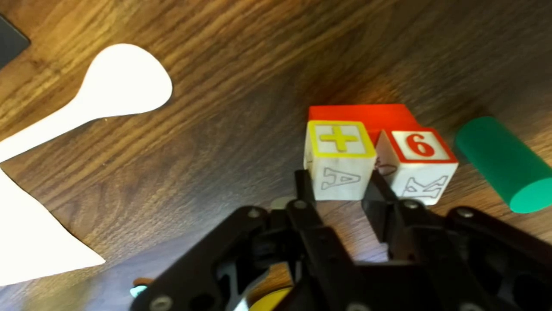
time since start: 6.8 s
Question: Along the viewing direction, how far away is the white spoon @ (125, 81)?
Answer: 16.6 centimeters

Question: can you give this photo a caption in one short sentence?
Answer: a black gripper reaches toward toy blocks on a wooden surface.

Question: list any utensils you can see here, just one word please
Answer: spoon

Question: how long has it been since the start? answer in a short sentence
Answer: it's been 6.8 s since the start.

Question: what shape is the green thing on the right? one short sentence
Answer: it's a cylinder.

